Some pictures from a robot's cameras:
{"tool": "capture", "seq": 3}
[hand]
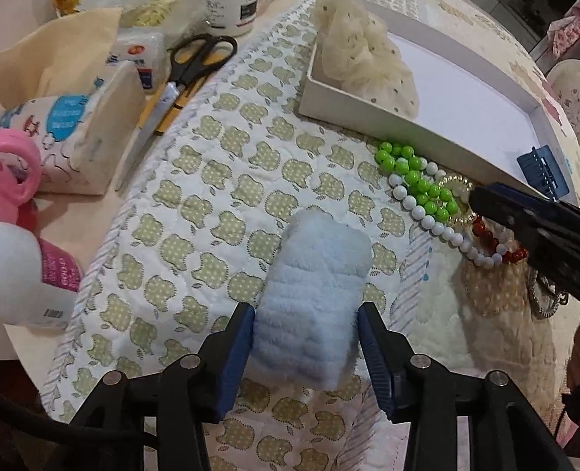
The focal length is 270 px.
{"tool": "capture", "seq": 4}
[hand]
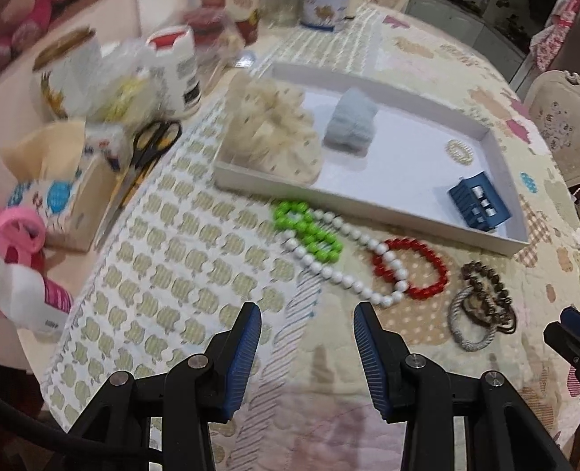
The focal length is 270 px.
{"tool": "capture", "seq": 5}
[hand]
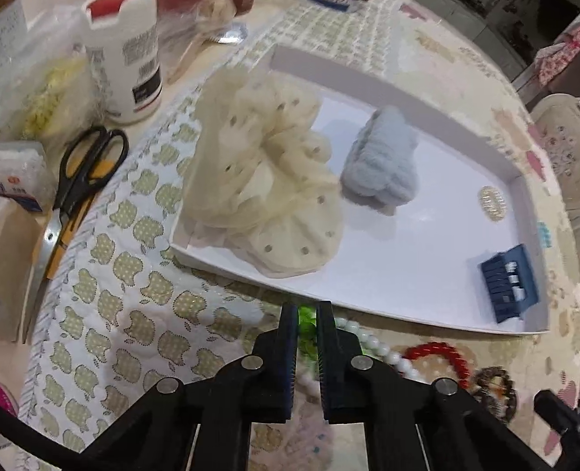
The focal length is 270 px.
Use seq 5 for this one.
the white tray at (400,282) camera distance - 0.182 m.
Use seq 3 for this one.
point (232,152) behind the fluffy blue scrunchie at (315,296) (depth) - 0.049 m.
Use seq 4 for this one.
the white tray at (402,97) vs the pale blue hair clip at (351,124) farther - The white tray.
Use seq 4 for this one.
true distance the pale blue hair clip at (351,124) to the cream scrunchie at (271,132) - 0.085 m.
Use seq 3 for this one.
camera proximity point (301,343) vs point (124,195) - Point (301,343).
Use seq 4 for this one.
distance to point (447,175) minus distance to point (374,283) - 0.067 m.
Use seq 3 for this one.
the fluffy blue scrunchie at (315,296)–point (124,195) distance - 0.130 m.
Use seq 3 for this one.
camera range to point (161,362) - 0.121 m.
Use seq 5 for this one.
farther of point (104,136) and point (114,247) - Point (104,136).
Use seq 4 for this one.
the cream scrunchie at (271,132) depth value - 0.236 m.
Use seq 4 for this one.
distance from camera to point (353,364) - 0.187 m.
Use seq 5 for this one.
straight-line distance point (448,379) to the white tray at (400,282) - 0.122 m.
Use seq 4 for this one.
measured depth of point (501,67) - 1.639 m.
